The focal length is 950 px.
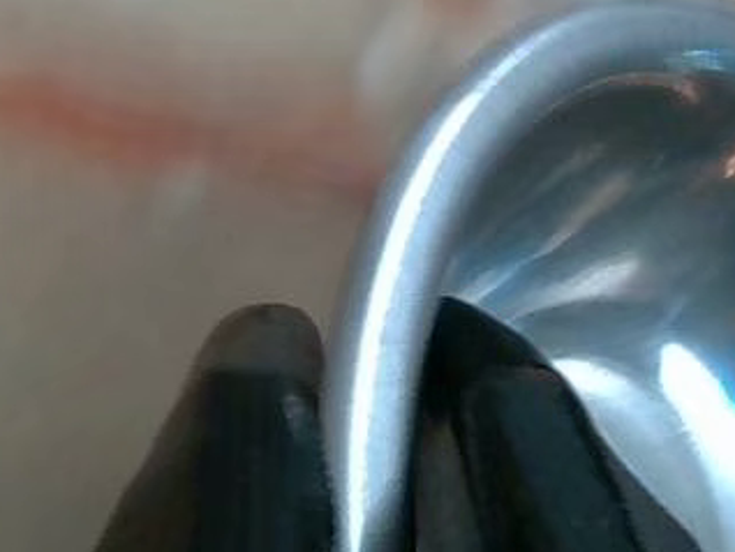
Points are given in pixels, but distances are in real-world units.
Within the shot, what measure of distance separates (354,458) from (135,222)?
0.085 meters

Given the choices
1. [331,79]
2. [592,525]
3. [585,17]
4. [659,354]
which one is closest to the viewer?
[592,525]

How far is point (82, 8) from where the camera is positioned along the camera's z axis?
0.533 feet

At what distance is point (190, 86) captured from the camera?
6.41 inches

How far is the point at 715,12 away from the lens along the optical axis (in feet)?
0.354

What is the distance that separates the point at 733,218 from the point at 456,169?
0.064 m

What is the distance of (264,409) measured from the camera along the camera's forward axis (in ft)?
0.221

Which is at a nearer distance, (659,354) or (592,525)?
(592,525)

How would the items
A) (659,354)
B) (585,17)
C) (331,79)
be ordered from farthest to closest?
(331,79) → (659,354) → (585,17)

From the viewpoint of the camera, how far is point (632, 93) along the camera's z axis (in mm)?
107

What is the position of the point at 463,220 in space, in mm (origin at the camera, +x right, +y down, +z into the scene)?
(8, -5, 85)

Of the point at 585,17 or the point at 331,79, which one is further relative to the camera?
the point at 331,79

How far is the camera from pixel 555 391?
72 millimetres

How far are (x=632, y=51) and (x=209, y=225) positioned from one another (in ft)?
0.241

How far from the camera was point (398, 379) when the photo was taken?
0.074 metres

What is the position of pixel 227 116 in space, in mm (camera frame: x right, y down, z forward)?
(-25, -28, 163)

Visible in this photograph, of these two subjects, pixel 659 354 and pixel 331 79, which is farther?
pixel 331 79

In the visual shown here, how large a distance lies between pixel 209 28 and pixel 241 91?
15 mm

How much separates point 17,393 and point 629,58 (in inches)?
3.36

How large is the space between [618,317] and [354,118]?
2.42 inches

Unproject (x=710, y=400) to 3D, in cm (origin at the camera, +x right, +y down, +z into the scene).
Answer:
(5.1, 1.9, 14.5)

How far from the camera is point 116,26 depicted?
163 mm

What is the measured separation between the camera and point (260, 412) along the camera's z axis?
0.067 meters
